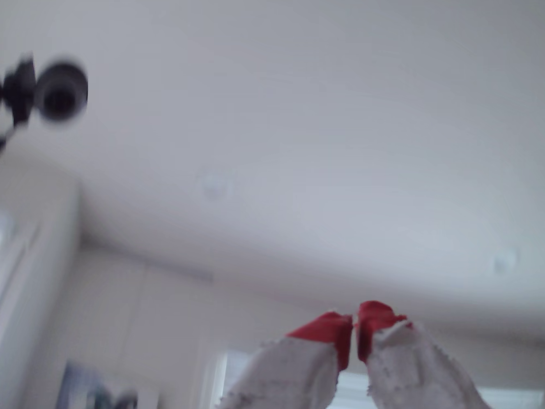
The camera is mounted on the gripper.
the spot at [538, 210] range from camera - 51 inches
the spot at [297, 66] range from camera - 46 inches
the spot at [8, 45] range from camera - 47 inches
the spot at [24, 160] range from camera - 58 inches
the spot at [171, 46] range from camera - 46 inches
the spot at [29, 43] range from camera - 47 inches
